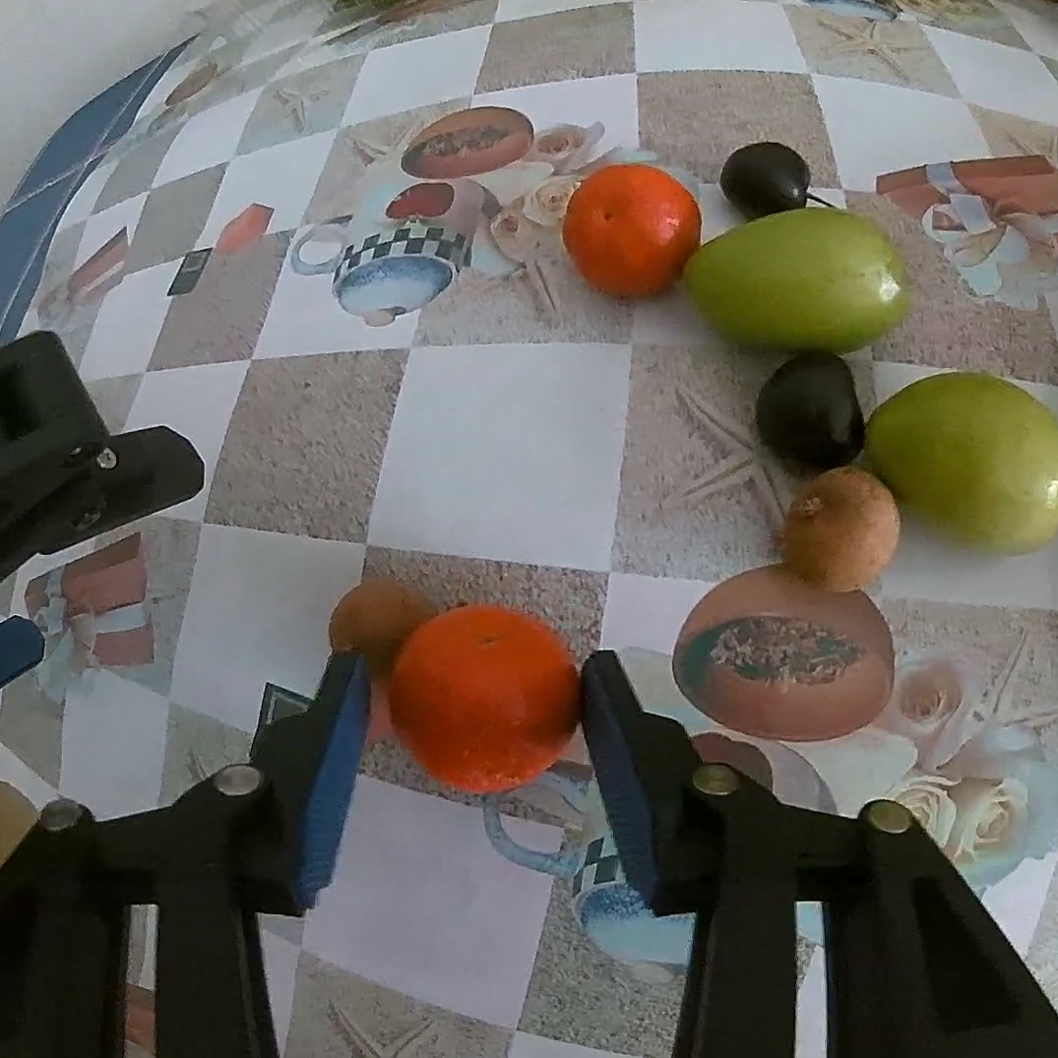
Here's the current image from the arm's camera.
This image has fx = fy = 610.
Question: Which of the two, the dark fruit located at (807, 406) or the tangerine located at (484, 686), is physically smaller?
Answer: dark fruit

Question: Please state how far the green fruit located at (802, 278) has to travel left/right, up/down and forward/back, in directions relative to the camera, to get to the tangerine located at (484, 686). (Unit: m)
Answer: 0.070 to the left, 0.083 down, 0.004 back

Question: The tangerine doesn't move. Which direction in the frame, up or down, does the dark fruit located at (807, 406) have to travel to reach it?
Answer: down

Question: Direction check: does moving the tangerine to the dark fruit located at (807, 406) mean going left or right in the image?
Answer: right

